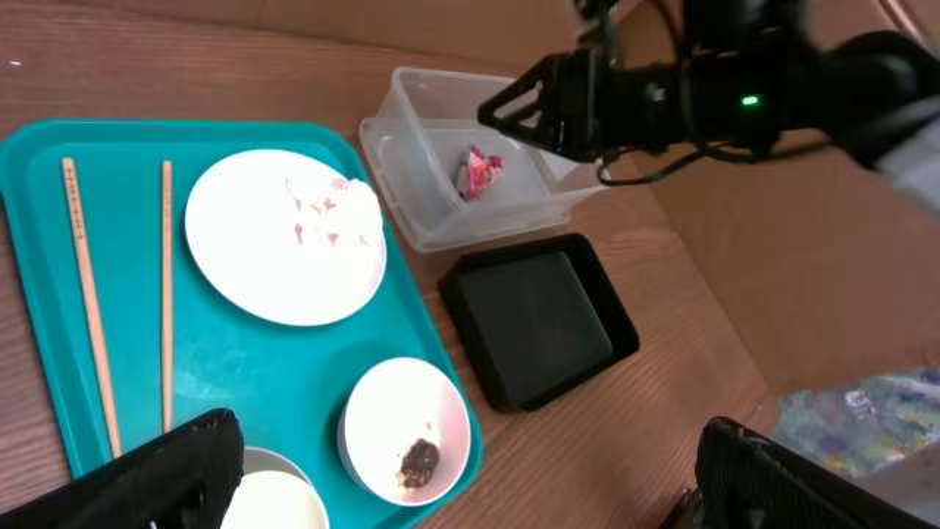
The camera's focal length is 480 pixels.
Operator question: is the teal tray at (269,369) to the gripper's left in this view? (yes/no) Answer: Yes
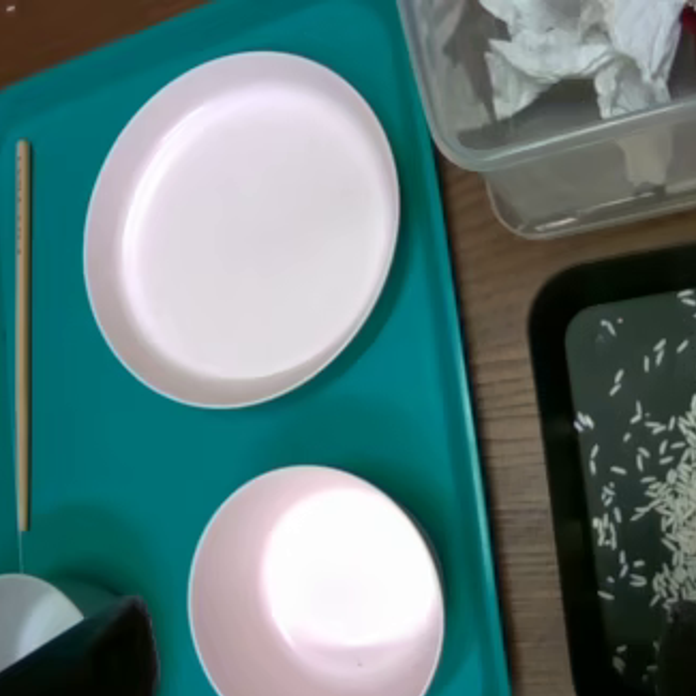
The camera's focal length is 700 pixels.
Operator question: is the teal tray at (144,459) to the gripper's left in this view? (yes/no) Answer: Yes
